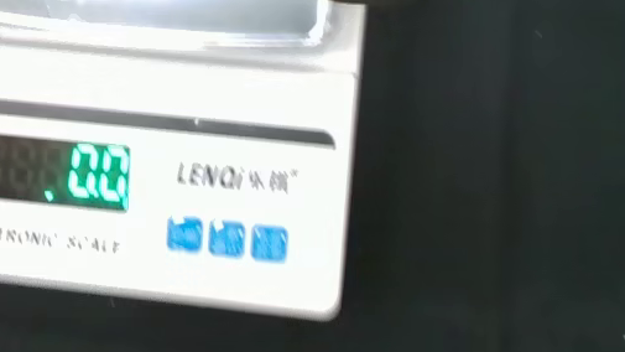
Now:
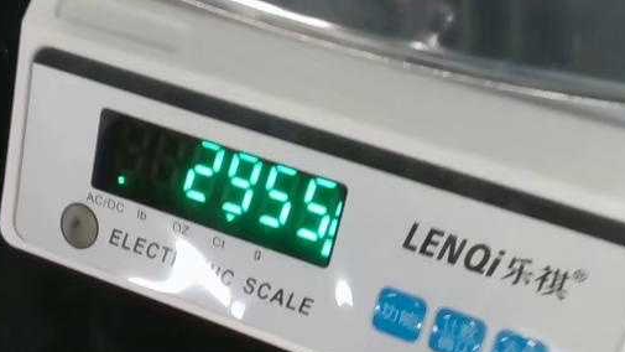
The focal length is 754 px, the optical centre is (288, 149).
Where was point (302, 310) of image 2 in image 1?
[114, 251]
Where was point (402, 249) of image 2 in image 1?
[177, 184]
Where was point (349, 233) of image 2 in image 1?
[138, 182]
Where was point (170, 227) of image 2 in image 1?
[0, 211]
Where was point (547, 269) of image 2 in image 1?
[273, 174]
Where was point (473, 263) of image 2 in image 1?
[226, 181]
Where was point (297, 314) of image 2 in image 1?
[111, 254]
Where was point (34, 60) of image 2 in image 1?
out of view
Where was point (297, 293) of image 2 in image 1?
[108, 239]
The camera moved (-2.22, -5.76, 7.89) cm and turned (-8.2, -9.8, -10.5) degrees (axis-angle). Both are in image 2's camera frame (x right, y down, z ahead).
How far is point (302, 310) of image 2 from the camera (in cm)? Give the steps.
Match in image 1: (114, 251)
Lens distortion: small
Corrected for the turn = (114, 251) rotated by (8.2, 9.8, 10.5) degrees = (241, 121)
Parallax in y = 121 - 310 = -189 px
Pixels from centre = 121 - 149 = -28 px
Depth = (focal length * move down - pixels from centre * move ahead) / parallax = (754 * (-5.76) - (-28) * 7.89) / (-189) = (-4343.04 - (-220.92)) / (-189) = -4122.12 / (-189) = 21.8 cm
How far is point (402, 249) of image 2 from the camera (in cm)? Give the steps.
Match in image 1: (177, 184)
Lens distortion: small
Corrected for the turn = (177, 184) rotated by (8.2, 9.8, 10.5) degrees = (311, 67)
Parallax in y = 67 - 249 = -182 px
Pixels from centre = 67 - 149 = -82 px
Depth = (focal length * move down - pixels from centre * move ahead) / parallax = (754 * (-5.76) - (-82) * 7.89) / (-182) = (-4343.04 - (-646.98)) / (-182) = -3696.06 / (-182) = 20.3 cm
